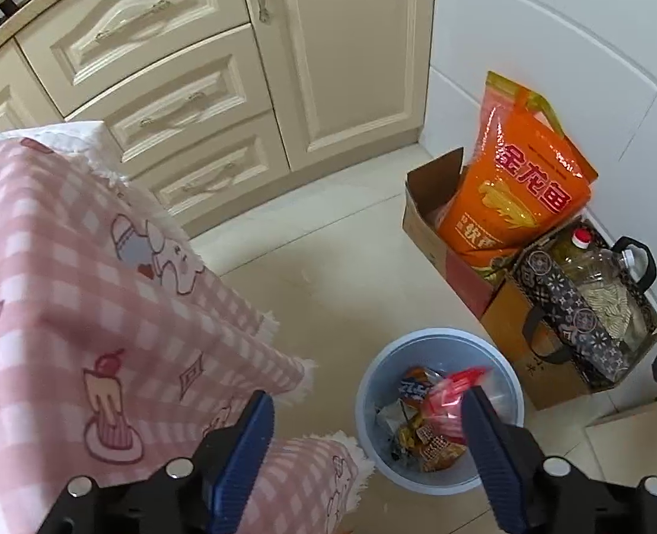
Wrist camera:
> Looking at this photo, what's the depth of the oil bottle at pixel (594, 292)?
Around 20.0 inches
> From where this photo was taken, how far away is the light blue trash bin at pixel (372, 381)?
Around 20.4 inches
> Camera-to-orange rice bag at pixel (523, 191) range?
Around 24.2 inches
